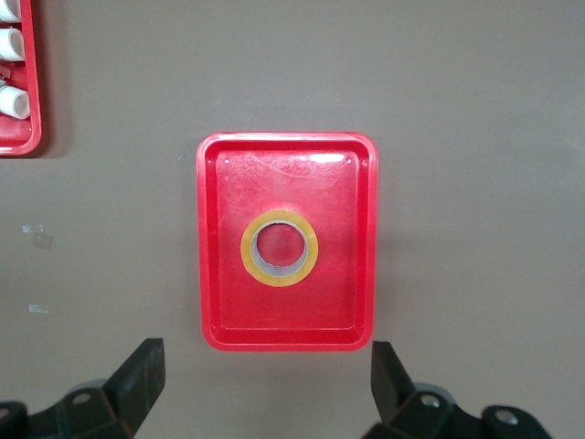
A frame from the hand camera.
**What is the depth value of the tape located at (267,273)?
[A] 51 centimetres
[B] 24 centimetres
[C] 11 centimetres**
A

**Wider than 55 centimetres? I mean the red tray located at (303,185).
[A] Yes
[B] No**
B

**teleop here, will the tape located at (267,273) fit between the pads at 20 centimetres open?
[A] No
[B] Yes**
B

